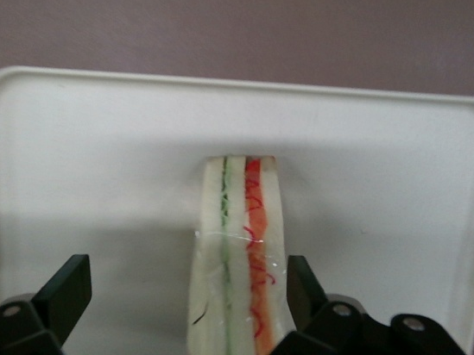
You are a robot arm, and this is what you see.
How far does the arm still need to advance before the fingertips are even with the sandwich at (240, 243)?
~1.6 cm
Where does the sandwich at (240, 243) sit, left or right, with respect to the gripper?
right
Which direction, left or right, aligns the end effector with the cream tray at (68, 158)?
left
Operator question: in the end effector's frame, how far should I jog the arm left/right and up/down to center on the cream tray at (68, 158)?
9.1 cm left; 3.6 cm up
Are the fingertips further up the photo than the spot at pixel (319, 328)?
yes
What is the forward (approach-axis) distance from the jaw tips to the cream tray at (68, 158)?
~7.8 cm
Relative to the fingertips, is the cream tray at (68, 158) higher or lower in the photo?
higher
